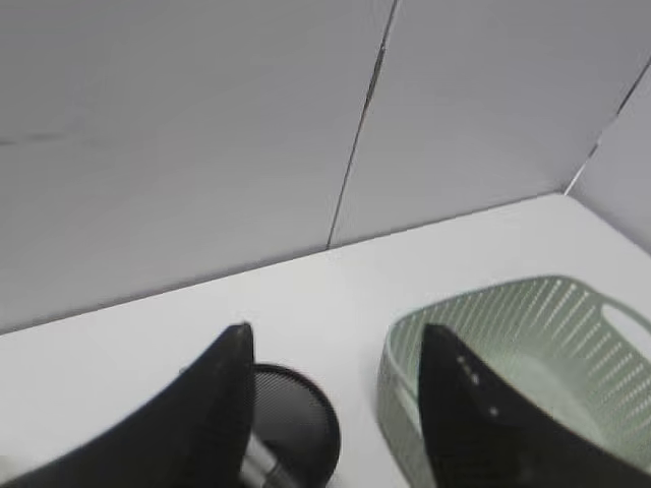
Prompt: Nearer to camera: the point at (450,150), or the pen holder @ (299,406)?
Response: The pen holder @ (299,406) is closest.

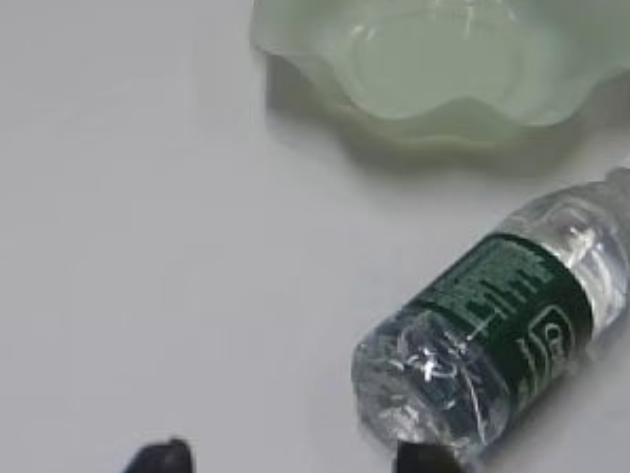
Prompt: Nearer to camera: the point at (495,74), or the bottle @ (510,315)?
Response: The bottle @ (510,315) is closest.

